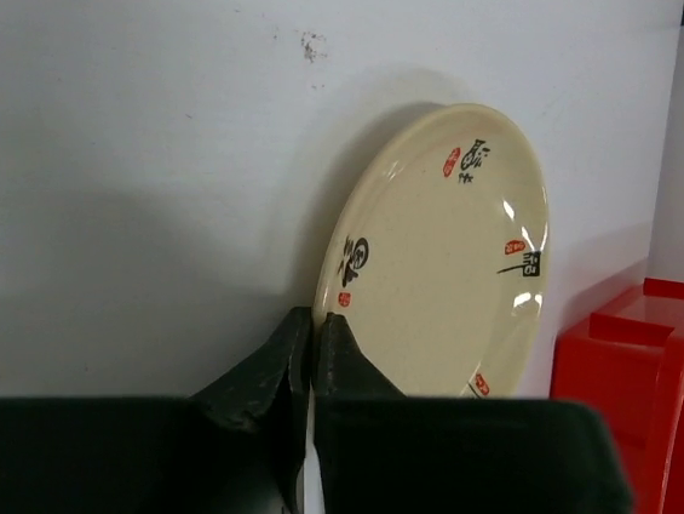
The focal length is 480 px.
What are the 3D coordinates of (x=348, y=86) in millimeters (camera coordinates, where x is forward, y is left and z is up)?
(151, -2, 54)

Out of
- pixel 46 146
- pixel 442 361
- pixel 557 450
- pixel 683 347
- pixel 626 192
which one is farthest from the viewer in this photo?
pixel 626 192

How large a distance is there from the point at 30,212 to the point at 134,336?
35 millimetres

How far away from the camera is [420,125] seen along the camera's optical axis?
6.31 inches

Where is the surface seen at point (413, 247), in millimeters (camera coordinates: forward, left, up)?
(177, -26, 3)

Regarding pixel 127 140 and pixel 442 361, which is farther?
pixel 442 361

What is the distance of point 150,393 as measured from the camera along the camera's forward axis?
115 mm

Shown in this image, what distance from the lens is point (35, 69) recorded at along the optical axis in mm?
90

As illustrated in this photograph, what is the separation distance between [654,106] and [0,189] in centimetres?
51.7

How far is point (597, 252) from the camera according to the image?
1.228 feet

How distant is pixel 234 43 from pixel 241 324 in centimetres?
7.4

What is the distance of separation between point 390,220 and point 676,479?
1.846 ft

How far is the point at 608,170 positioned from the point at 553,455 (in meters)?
0.393

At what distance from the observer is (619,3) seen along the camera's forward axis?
1.089 feet

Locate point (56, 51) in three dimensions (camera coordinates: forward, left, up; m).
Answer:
(0.092, 0.056, 0.040)

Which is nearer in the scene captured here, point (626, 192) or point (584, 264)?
point (584, 264)

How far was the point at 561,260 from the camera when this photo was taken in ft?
1.038

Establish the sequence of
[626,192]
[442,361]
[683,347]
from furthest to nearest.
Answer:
[626,192] → [683,347] → [442,361]

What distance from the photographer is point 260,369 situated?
0.094 meters

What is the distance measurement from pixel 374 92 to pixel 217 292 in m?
0.085

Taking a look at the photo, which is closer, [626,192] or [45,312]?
[45,312]

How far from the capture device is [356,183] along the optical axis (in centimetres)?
16.0

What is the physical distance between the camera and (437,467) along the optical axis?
0.101 ft
